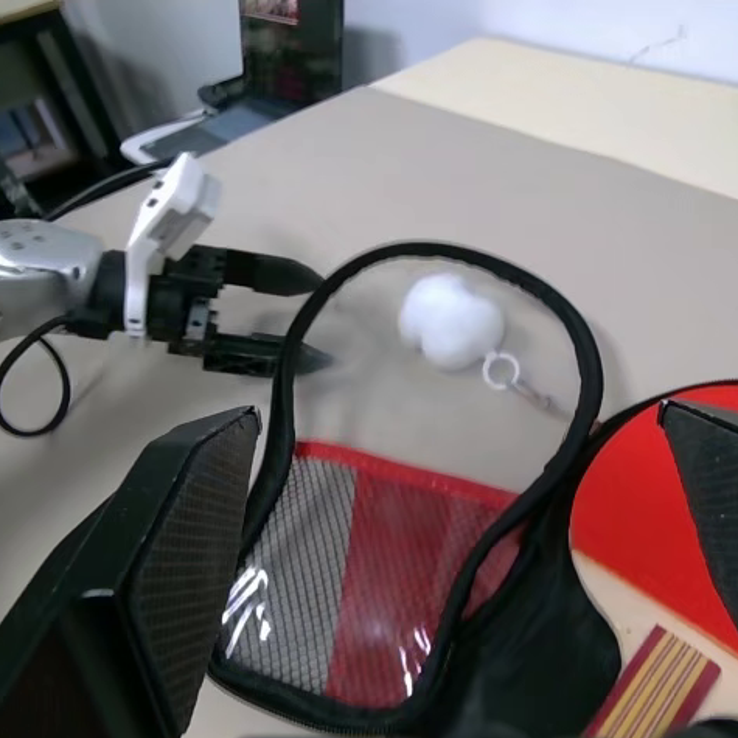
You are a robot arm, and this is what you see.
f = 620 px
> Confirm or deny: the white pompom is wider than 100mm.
No
